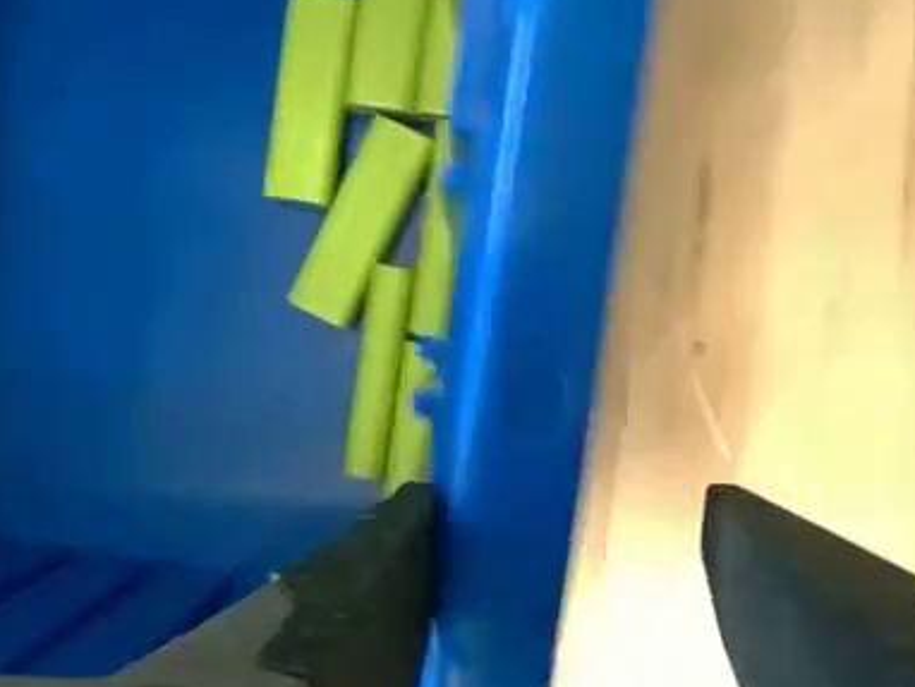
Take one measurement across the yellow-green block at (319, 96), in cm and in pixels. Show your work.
True span ~ 2.1 cm
Opposite edges: (276, 91), (344, 100)
Apparent span = sqrt((344 - 276)**2 + (100 - 91)**2) = 69 px
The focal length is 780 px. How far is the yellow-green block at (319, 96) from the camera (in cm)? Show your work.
Distance from the camera = focal length * true span / apparent span = 780 * 2.1 / 69 = 23.7 cm
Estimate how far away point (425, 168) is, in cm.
22.9
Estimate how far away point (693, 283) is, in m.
0.271
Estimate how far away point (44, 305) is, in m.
0.243
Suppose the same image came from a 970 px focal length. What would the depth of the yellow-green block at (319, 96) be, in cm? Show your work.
Distance from the camera = focal length * true span / apparent span = 970 * 2.1 / 69 = 29.5 cm
